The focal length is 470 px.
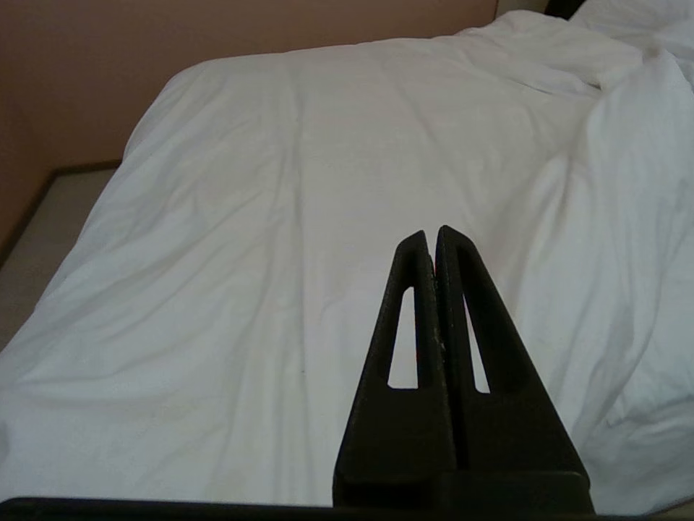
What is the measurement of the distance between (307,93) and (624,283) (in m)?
1.039

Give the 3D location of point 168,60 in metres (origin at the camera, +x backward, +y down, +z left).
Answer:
(-2.206, -0.899, 0.793)

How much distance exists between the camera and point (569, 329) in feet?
1.499

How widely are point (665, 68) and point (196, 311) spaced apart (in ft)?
2.656

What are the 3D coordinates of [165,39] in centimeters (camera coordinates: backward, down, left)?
(-214.6, -96.7, 78.8)

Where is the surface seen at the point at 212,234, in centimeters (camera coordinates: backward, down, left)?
(-77.7, -4.1, 21.1)

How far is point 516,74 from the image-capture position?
131.8 centimetres

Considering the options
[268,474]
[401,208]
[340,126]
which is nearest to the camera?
[268,474]

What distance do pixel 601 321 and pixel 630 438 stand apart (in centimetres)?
21.6

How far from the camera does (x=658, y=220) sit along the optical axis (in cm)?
57.3

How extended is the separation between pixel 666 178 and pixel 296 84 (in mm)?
1060

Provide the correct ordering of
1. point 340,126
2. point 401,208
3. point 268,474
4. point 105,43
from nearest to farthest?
point 268,474 → point 401,208 → point 340,126 → point 105,43

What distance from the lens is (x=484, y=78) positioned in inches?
52.17

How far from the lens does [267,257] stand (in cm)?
70.8

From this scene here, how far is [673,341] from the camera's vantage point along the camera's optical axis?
1.900 feet

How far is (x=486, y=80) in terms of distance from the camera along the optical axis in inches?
51.15

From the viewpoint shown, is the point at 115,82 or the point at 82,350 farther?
the point at 115,82

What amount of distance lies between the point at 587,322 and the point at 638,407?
18.4cm

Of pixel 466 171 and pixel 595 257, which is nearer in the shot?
pixel 595 257

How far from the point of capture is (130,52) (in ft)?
7.074

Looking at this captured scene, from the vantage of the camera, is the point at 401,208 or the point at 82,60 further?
the point at 82,60

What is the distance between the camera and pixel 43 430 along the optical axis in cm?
44.8

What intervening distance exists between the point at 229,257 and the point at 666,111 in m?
0.689
